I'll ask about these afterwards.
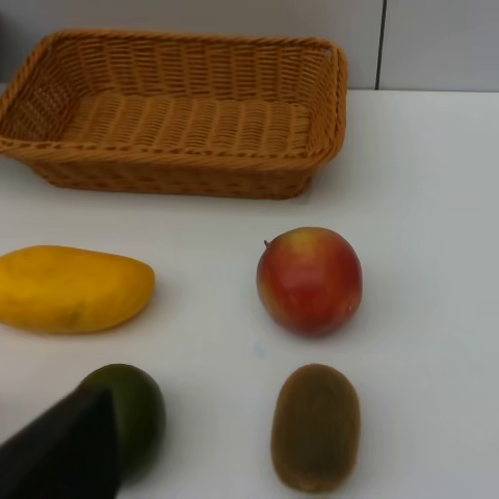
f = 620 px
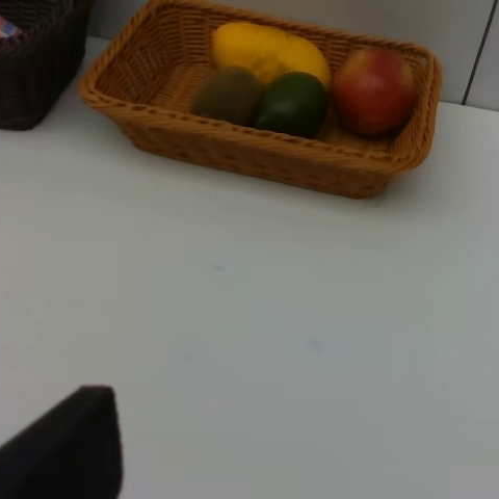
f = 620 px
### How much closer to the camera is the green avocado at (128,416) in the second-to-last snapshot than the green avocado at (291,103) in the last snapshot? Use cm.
17.7 centimetres

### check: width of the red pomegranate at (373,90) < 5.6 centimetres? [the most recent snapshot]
nope

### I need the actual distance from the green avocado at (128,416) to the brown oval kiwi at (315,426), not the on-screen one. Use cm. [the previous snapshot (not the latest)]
10.9 centimetres

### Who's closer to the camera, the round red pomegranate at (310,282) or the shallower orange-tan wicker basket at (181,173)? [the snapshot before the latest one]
the round red pomegranate

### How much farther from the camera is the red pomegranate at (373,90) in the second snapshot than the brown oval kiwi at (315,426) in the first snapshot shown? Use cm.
19.3 centimetres

